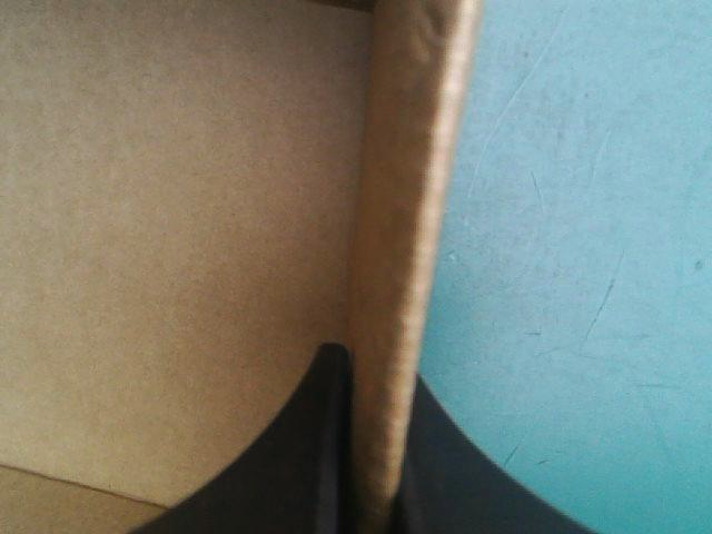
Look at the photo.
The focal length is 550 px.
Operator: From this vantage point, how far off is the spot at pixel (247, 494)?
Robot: 67 mm
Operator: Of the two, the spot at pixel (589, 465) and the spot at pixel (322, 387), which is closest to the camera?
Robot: the spot at pixel (322, 387)
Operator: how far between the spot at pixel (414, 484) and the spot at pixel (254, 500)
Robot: 20 mm
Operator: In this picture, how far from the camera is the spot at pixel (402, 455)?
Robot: 78 mm
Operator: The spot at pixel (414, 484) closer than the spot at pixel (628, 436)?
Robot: yes
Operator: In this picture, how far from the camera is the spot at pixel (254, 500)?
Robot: 65 mm
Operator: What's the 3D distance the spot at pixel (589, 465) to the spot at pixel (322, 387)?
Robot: 186 mm
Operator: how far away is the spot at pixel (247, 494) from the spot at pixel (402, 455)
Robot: 23 mm
